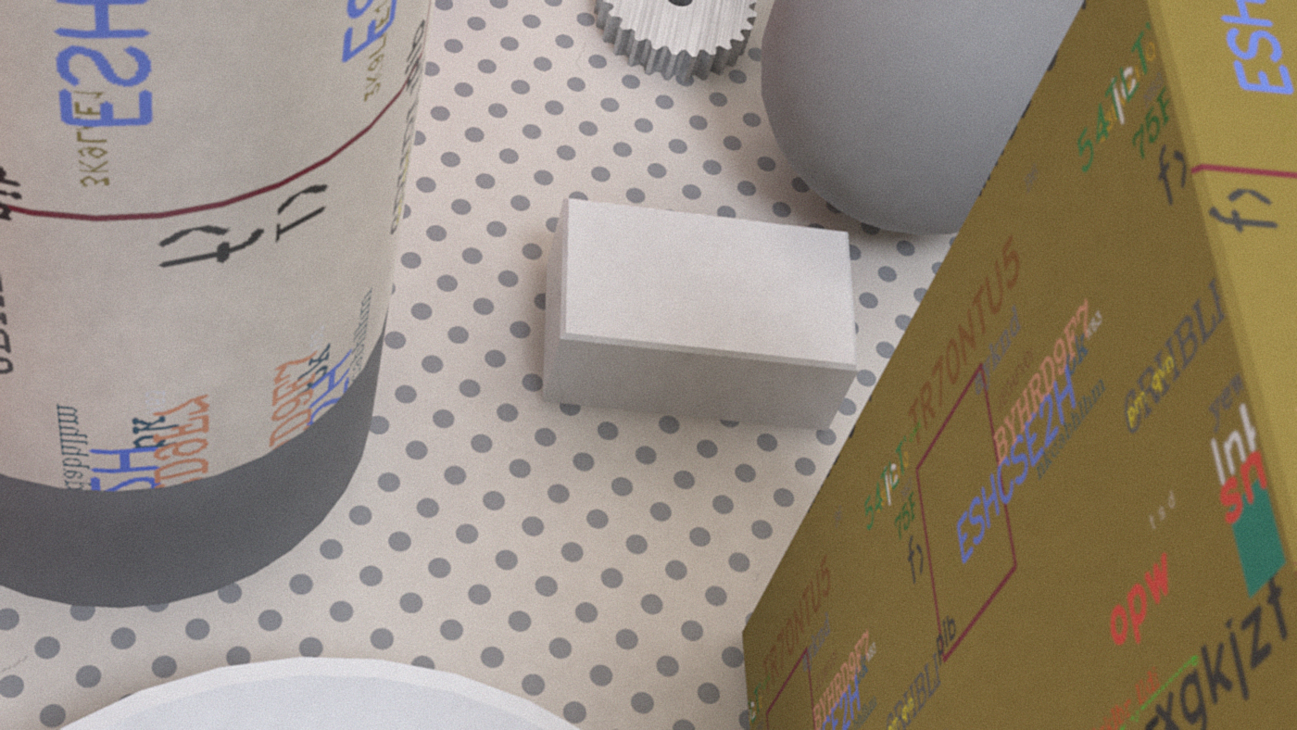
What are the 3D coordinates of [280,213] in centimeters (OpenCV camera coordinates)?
(-4.8, -2.0, 25.0)

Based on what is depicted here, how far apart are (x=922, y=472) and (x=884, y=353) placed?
13.2cm

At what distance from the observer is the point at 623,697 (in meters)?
0.333

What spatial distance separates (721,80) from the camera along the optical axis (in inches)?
16.42

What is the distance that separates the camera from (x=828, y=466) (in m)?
0.368

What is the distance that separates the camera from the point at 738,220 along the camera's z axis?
367 millimetres

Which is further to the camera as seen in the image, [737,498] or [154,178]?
[737,498]

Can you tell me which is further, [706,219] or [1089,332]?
[706,219]

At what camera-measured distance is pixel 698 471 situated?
36.1cm

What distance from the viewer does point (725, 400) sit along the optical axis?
0.362 metres

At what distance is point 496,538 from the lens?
0.345 m

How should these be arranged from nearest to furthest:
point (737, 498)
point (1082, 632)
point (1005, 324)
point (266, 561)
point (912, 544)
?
1. point (1082, 632)
2. point (1005, 324)
3. point (912, 544)
4. point (266, 561)
5. point (737, 498)

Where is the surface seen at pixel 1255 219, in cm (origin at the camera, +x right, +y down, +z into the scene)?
(5.7, -1.4, 18.2)

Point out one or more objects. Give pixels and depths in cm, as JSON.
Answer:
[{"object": "block", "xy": [698, 316], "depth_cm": 35.2}]

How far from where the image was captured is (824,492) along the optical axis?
29.8cm

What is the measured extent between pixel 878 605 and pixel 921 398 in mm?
32

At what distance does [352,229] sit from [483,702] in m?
0.078

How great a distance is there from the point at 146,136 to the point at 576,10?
206mm
